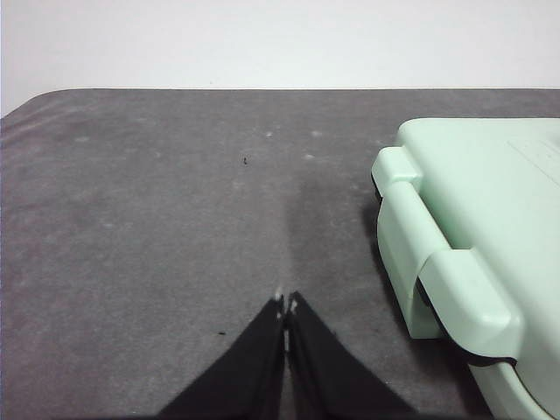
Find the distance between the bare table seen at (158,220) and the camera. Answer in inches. Its depth is about 14.1 in.
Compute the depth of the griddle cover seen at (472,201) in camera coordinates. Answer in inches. 8.9 in, roughly.
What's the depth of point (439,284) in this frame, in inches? Depth: 7.7 in.
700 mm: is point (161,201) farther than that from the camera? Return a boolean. False
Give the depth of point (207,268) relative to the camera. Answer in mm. Close to 307 mm.
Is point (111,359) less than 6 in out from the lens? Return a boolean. False
